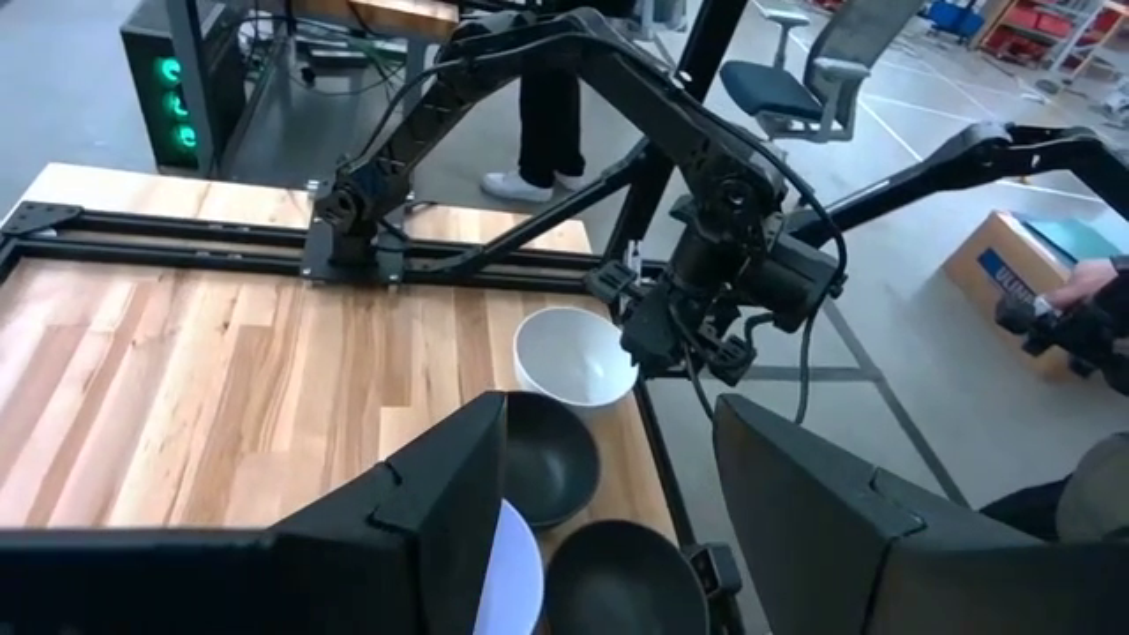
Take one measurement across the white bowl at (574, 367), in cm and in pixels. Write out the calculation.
Physical size ≈ 15.3 cm
Edge pixels: (516, 330), (632, 386)
Size in pixels = √((632 - 516)² + (386 - 330)²) = 129 px
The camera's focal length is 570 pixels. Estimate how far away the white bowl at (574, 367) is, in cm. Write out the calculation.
Distance = focal length × physical size / size in pixels = 570 × 15.3 / 129 = 67.6 cm
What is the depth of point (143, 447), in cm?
55.0
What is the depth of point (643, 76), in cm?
48.4
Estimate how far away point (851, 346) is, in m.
2.43
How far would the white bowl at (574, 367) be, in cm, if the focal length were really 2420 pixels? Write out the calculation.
Distance = focal length × physical size / size in pixels = 2420 × 15.3 / 129 = 287.0 cm
